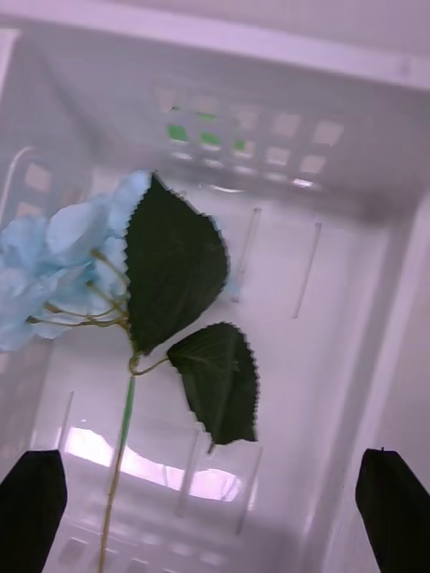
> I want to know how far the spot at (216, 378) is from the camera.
The depth is 21.8 cm.
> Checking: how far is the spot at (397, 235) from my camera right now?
Depth: 24.6 cm.
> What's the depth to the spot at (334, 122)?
I'd say 19.0 cm.
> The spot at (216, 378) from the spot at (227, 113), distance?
Best guess: 16.0 cm.
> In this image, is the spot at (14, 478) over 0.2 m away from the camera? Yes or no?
no
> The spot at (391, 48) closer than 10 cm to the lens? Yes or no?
no
